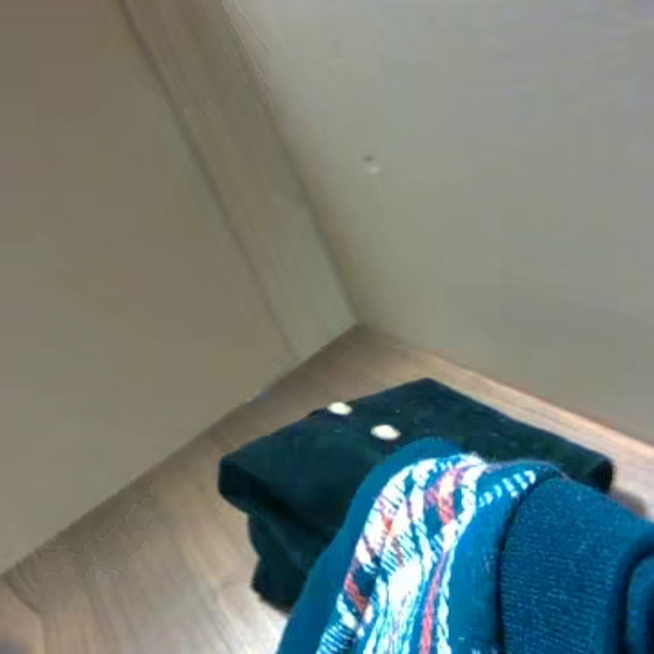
Side of the black garment at (295, 473) with respect to the end effector: left or right?
right
How deep is the black garment at (295, 473) relative to the fingertips, in the gripper's pointing direction (cm)?
34.6
